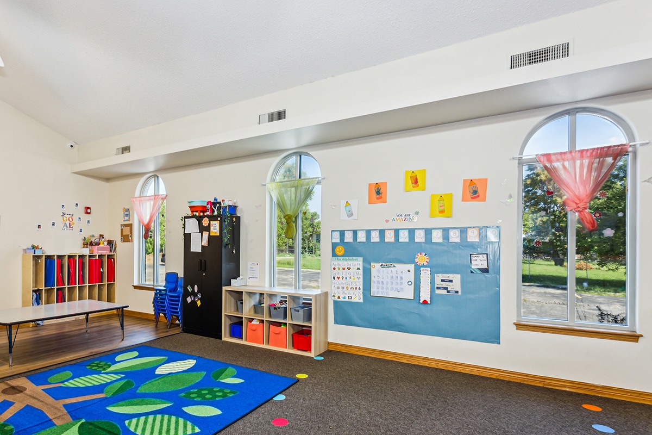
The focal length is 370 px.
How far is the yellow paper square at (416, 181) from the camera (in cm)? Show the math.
Opposite edges: (415, 170), (415, 191)
Physical span ~ 23.6 cm
Apparent span = 191 - 170 = 21 px
Depth = focal length * physical span / apparent span = 370 * 23.6 / 21 = 415.8 cm
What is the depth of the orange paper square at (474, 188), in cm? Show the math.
Opposite edges: (462, 189), (486, 189)
Physical span ~ 25.5 cm
Apparent span = 486 - 462 = 24 px
Depth = focal length * physical span / apparent span = 370 * 25.5 / 24 = 393.1 cm
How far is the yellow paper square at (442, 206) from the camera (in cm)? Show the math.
Opposite edges: (441, 193), (441, 217)
Physical span ~ 25.8 cm
Apparent span = 217 - 193 = 24 px
Depth = focal length * physical span / apparent span = 370 * 25.8 / 24 = 397.8 cm
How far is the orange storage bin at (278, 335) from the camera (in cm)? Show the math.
Opposite edges: (278, 322), (278, 347)
Physical span ~ 31.0 cm
Apparent span = 347 - 322 = 25 px
Depth = focal length * physical span / apparent span = 370 * 31.0 / 25 = 458.8 cm
